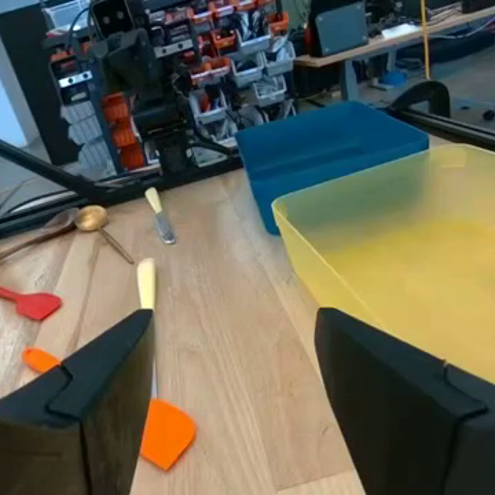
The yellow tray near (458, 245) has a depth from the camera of 38 cm.
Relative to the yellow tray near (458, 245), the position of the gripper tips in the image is lower.
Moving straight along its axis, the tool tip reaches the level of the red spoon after 34 cm.
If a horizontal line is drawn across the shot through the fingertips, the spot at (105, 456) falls below it.
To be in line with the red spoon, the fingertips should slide 18 cm to the left.
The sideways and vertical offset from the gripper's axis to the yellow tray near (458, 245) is 22 cm to the right and 8 cm down.
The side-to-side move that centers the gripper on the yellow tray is 22 cm to the right.
